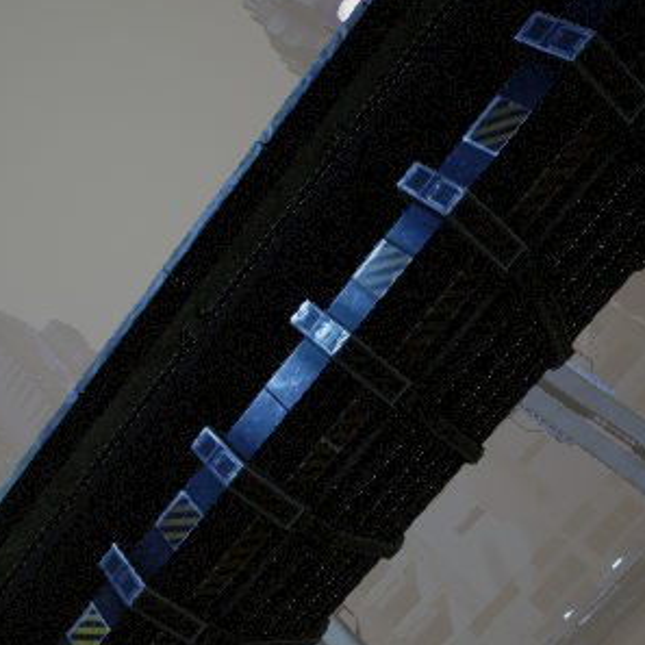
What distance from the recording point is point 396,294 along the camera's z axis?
5703mm

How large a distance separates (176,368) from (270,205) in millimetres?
1612

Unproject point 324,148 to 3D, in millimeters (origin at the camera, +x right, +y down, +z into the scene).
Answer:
(-17, -1430, 6350)

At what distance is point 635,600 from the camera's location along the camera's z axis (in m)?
47.0

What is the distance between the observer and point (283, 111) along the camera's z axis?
18.9 feet

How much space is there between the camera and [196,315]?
19.8 ft

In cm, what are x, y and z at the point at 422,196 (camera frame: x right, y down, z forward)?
(73, -90, 560)

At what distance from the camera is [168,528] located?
222 inches

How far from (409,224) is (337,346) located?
1115 mm

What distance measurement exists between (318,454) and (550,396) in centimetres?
2416

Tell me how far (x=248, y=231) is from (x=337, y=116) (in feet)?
3.91

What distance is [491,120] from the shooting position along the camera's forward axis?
574cm

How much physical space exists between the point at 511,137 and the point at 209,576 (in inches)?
165

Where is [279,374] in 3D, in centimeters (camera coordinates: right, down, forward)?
(-38, 46, 573)

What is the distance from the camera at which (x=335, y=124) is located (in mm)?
6281

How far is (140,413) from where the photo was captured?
5.92 m

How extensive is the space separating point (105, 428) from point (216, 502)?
1409 millimetres

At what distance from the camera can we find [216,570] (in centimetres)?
557
